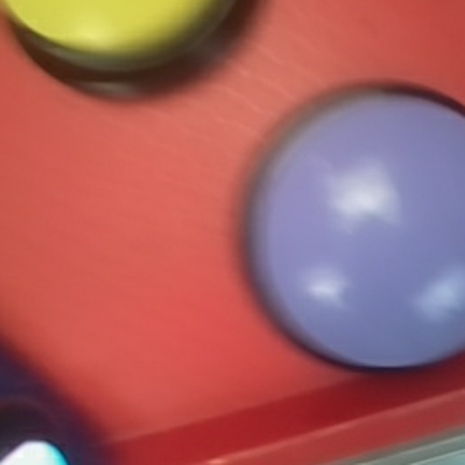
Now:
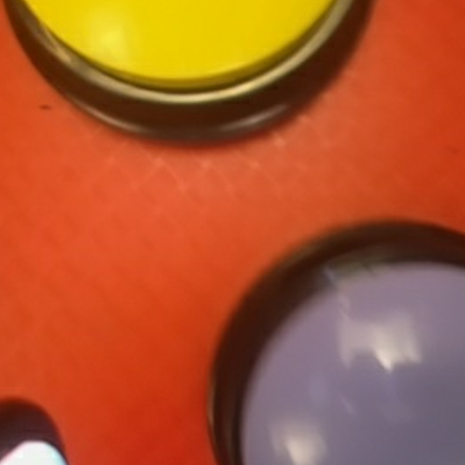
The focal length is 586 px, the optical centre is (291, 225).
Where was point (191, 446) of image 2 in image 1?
[248, 316]
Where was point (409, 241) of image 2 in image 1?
[348, 101]
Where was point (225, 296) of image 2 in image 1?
[237, 196]
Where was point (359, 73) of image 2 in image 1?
[282, 0]
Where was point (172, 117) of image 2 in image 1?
[152, 70]
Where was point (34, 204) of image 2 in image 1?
[80, 174]
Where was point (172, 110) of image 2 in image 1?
[150, 64]
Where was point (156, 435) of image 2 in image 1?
[220, 316]
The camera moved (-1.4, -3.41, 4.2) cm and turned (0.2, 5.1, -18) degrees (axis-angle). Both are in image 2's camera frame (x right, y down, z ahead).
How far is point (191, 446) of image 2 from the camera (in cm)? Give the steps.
In image 1: (248, 316)
Lens distortion: small
Without the rotation = (248, 316) rotated by (-0.2, -5.1, 18) degrees = (169, 293)
Disparity in y = 293 - 446 = -153 px
Pixels from centre = 293 - 225 = 68 px
Depth = (focal length * move down - pixels from centre * move ahead) / disparity = (586 * (-3.41) - 68 * 4.2) / (-153) = (-1998.26 - 285.6) / (-153) = -2283.86 / (-153) = 14.9 cm
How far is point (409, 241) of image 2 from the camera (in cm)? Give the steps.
In image 1: (348, 101)
Lens distortion: small
Without the rotation = (348, 101) rotated by (-0.2, -5.1, 18) degrees = (331, 119)
Disparity in y = 119 - 241 = -122 px
Pixels from centre = 119 - 225 = -106 px
Depth = (focal length * move down - pixels from centre * move ahead) / disparity = (586 * (-3.41) - (-106) * 4.2) / (-122) = (-1998.26 - (-445.2)) / (-122) = -1553.06 / (-122) = 12.7 cm
